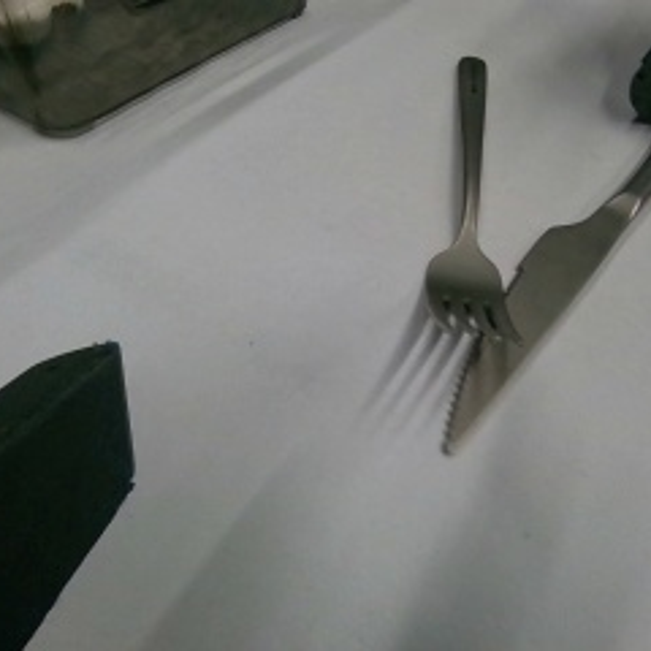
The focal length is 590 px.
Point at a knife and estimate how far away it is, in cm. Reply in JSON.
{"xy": [568, 250], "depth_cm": 19.4}
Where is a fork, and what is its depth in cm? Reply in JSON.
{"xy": [465, 283], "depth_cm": 17.6}
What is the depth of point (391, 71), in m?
0.257
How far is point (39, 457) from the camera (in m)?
0.065
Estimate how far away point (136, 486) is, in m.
0.126
